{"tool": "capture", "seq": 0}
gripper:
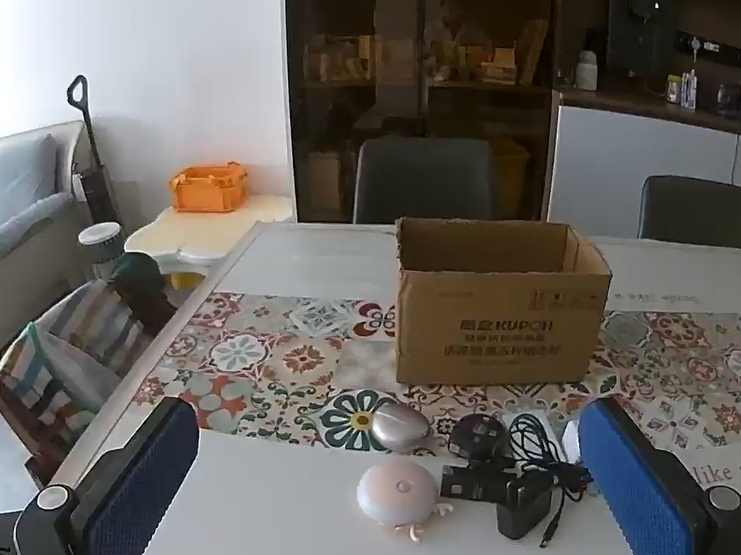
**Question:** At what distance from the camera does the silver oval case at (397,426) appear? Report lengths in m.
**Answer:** 0.437 m.

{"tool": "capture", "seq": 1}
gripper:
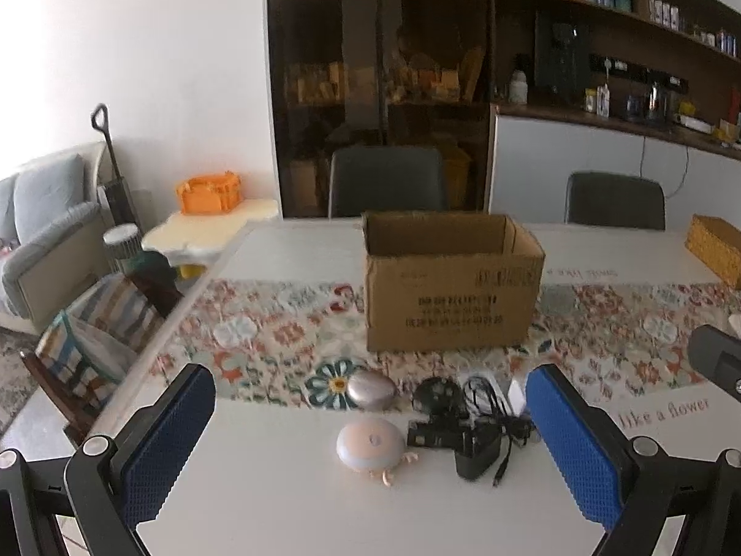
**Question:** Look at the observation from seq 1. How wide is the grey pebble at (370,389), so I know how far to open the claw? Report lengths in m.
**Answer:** 0.060 m.

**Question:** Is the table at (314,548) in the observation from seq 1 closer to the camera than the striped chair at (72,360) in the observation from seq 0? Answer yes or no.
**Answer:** Yes.

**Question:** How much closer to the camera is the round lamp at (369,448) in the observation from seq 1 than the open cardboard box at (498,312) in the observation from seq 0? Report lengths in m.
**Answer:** 0.123 m.

